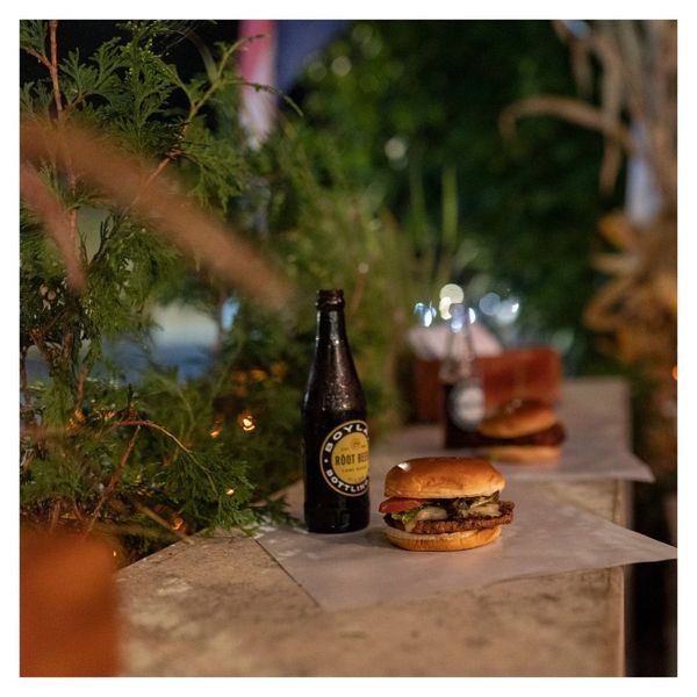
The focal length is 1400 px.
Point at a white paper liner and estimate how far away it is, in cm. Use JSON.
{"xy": [457, 569], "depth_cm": 123.8}
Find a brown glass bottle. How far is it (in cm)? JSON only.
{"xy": [335, 430], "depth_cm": 131.7}
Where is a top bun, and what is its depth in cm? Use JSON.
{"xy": [443, 478], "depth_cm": 127.8}
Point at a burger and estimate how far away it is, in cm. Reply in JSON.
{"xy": [444, 504], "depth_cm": 129.7}
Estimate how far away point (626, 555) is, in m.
1.26
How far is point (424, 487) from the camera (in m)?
1.28
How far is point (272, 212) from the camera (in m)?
1.62
